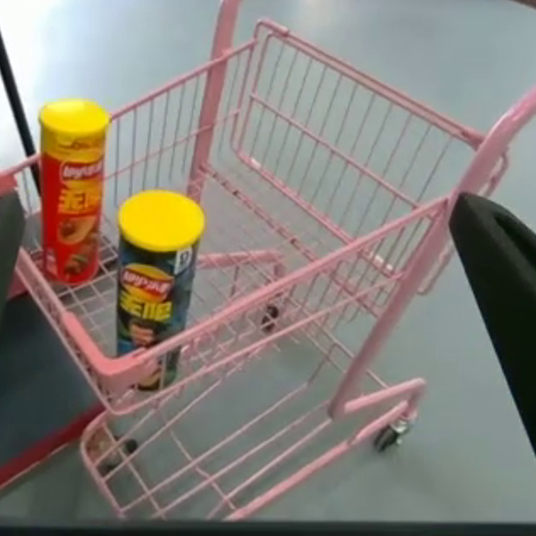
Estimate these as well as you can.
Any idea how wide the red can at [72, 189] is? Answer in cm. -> 6.2 cm.
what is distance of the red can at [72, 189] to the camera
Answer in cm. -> 56.7 cm.
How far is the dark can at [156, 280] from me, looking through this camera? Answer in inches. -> 17.3 in.
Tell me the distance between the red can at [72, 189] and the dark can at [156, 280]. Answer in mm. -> 178 mm.
